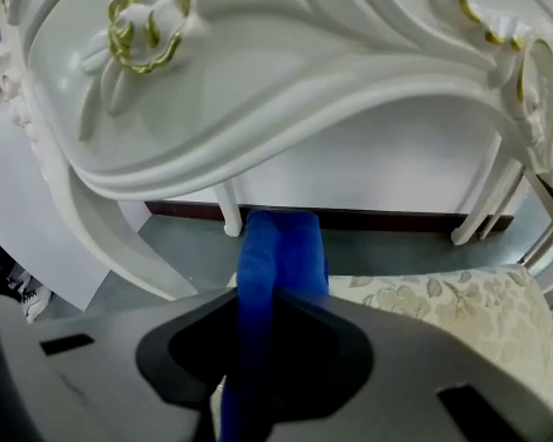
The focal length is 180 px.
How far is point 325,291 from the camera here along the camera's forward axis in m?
0.11

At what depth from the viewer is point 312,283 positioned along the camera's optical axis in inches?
4.40

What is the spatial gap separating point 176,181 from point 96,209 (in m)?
0.18

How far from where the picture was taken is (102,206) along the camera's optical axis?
0.485ft

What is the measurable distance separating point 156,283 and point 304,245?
27.1 cm

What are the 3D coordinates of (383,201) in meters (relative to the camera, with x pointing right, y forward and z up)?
(0.382, 0.591, 0.064)

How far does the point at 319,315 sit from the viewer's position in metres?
0.07

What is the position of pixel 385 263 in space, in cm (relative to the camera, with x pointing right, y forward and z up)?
(38.7, 58.8, -15.5)

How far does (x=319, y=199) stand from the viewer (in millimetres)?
625

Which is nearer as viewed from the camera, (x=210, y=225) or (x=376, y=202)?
(x=376, y=202)

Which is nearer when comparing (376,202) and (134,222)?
(376,202)

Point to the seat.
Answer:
(465, 315)

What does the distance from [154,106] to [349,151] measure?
537 mm

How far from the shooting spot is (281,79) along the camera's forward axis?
0.04 metres

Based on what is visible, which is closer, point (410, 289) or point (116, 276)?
point (410, 289)

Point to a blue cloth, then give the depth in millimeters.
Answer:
(282, 245), 118 millimeters

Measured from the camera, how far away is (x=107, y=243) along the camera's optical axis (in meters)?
0.16

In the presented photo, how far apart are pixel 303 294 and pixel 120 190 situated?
110mm

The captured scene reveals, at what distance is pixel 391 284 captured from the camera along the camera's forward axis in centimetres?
12.2
